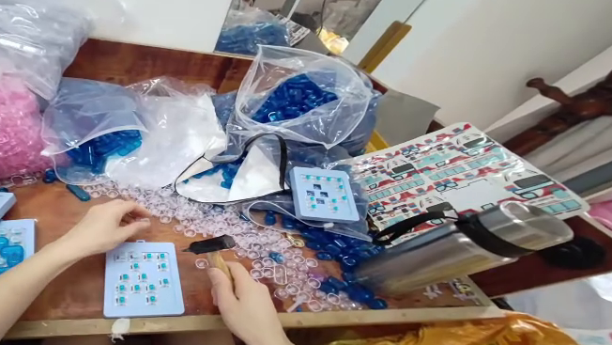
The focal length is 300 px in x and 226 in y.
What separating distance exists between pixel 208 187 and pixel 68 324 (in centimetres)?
36.9

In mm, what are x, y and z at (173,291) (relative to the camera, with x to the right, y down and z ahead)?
(-149, 197, 332)

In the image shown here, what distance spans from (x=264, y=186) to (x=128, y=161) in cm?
25.0

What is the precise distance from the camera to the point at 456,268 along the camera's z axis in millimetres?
471

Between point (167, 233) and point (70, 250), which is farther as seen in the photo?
point (167, 233)

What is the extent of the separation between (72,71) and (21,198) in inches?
17.13

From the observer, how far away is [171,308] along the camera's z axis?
12.42 inches

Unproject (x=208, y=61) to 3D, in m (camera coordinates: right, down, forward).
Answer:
(-0.217, -0.351, 0.726)

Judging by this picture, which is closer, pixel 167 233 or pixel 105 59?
pixel 167 233

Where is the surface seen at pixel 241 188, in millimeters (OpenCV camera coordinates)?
(-104, 36, 547)

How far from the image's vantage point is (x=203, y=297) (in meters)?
0.366

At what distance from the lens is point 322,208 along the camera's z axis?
55.8cm

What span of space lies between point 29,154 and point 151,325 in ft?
1.236

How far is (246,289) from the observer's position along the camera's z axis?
1.040ft

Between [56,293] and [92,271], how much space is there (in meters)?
0.057

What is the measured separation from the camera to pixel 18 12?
0.365m

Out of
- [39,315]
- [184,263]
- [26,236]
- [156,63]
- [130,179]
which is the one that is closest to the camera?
[39,315]

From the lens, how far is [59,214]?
0.357 meters

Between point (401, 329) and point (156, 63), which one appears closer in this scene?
point (401, 329)

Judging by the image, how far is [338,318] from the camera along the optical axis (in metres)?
0.449

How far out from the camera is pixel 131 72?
648mm

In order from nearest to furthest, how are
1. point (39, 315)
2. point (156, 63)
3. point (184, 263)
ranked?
point (39, 315), point (184, 263), point (156, 63)

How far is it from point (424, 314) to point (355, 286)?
0.343 feet
